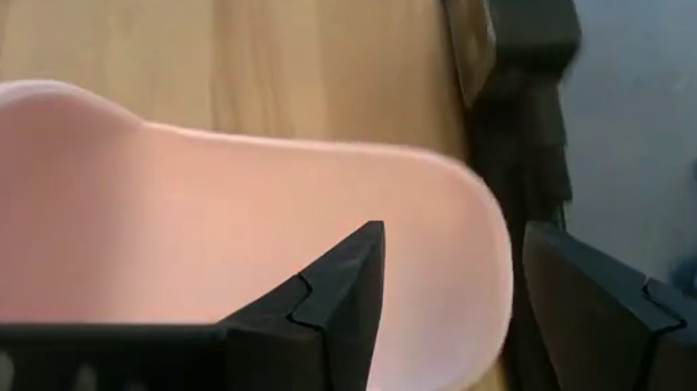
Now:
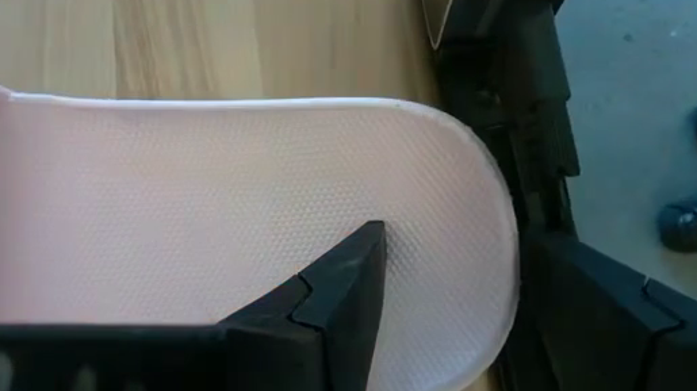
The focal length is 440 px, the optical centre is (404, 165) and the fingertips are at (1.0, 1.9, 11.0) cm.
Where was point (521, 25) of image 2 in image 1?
[531, 91]
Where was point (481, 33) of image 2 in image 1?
[500, 94]
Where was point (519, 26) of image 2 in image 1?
[529, 92]
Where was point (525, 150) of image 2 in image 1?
[530, 186]
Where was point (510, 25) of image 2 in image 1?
[523, 90]
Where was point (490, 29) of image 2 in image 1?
[508, 91]
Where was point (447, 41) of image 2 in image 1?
[474, 98]
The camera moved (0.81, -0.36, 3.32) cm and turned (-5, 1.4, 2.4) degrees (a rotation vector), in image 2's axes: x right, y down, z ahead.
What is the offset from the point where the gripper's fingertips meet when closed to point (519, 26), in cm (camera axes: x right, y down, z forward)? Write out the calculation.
In image 1: (529, 92)
Lens distortion: small, but the shift is too small to rely on once the turn is undone
Depth ≈ 10.1 cm
Right of the camera = (x − centre x) × depth ÷ focal length = (519 − 404) × 10.1 ÷ 440 = 2.6 cm
Down from the camera = (y − centre y) × depth ÷ focal length = (26 − 165) × 10.1 ÷ 440 = -3.2 cm
Offset = (right, down, depth) − fingertips = (2.6, -3.2, 10.1) − (1.0, 1.9, 11.0) = (1.6, -5.1, -0.9) cm
Would closing now pinch that exact spot? no
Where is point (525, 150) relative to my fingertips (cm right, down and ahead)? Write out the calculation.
In image 1: (530, 186)
Lens distortion: small
Without the rotation = (530, 186) rotated by (5, -1.4, -2.4) degrees = (518, 143)
Parallax in x = 518 − 525 = -7 px, too small to triangulate
Depth ≈ 11.0 cm
Right of the camera = (x − centre x) × depth ÷ focal length = (525 − 404) × 11.0 ÷ 440 = 3.0 cm
Down from the camera = (y − centre y) × depth ÷ focal length = (150 − 165) × 11.0 ÷ 440 = -0.4 cm
Offset = (right, down, depth) − fingertips = (3.0, -0.4, 11.0) − (1.0, 1.9, 11.0) = (2.0, -2.3, 0.0) cm
Would closing now pinch that exact spot? no
